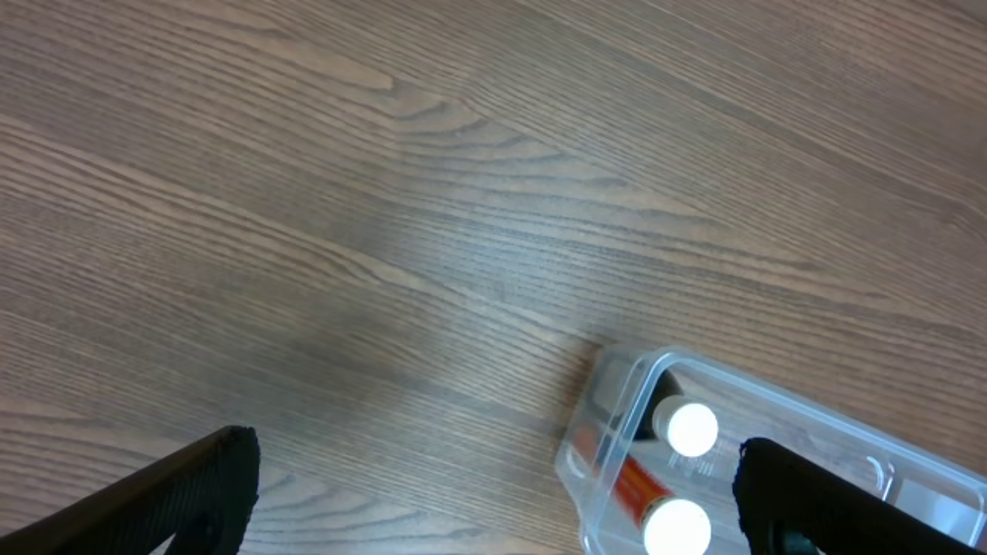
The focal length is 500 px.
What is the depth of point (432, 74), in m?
0.354
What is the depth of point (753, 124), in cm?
40.1
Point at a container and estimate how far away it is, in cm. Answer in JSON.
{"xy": [642, 376], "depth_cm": 29.1}
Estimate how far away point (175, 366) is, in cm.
32.9
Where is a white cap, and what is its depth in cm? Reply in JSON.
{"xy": [676, 529], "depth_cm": 24.6}
